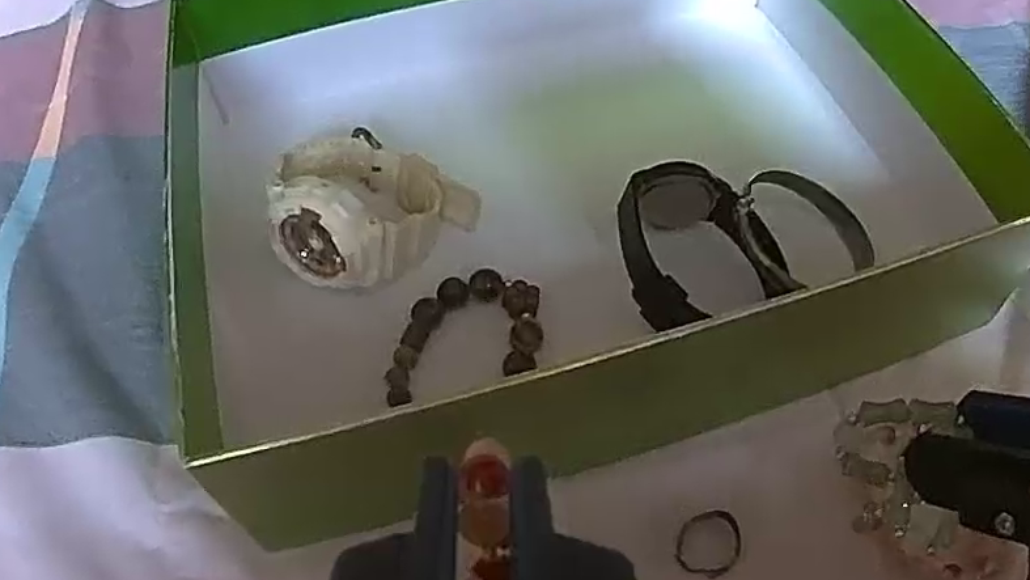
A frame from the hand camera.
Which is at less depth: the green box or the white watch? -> The green box
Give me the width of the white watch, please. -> 7.2 cm
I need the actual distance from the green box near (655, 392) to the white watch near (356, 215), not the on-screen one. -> 11.6 cm
